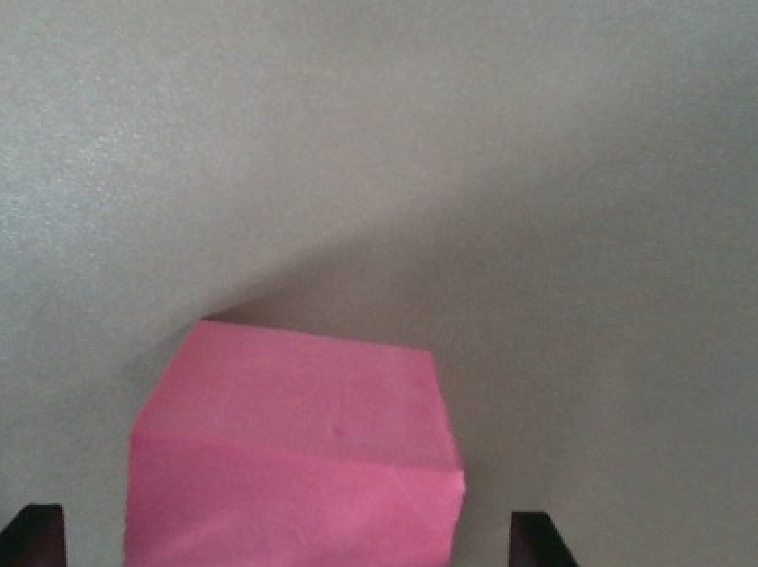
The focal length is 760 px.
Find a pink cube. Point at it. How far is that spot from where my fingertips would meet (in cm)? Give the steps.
Where the fingertips would meet: at (288, 551), depth ≈ 16.4 cm
Pink cube: at (293, 538), depth ≈ 13.5 cm
Forward = object depth - fingertip depth = 13.5 - 16.4 = -2.9 cm
Right of the fingertips ≈ 0.3 cm
Down from the fingertips ≈ -1.3 cm
Straight-line distance = √(forward² + right² + down²) = √((-2.9)² + 0.3² + (-1.3)²) = 3.2 cm
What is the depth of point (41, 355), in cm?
19.4
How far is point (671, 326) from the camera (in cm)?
18.5
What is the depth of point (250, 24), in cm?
17.0
